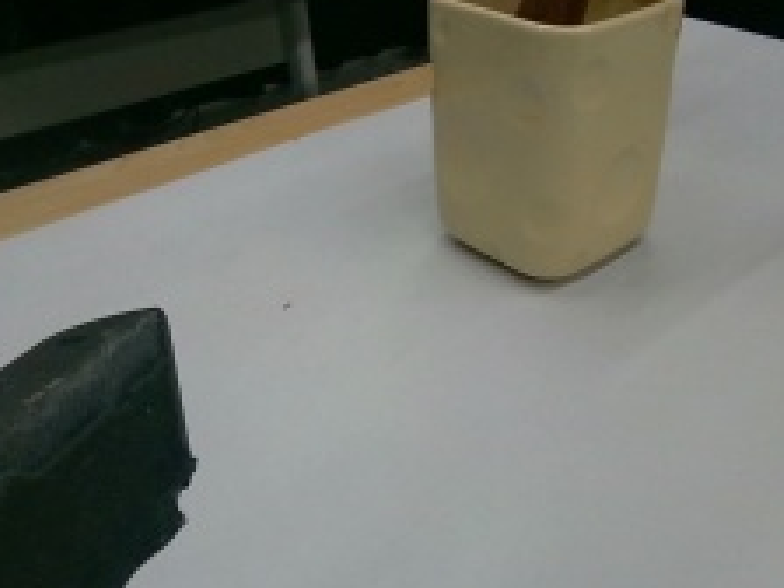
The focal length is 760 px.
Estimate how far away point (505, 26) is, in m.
0.275
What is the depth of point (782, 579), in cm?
22.3
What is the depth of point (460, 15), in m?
0.287
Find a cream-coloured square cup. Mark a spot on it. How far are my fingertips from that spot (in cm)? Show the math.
Where the fingertips would meet: pixel (572, 381), depth ≈ 11.2 cm
Cream-coloured square cup: pixel (547, 92), depth ≈ 27.9 cm
Ahead = object depth - fingertip depth = 27.9 - 11.2 = 16.7 cm
Right of the fingertips ≈ 0.6 cm
Down from the fingertips ≈ -10.3 cm
Distance = sqrt(ahead^2 + right^2 + down^2) = sqrt(16.7^2 + 0.6^2 + (-10.3)^2) = 19.6 cm
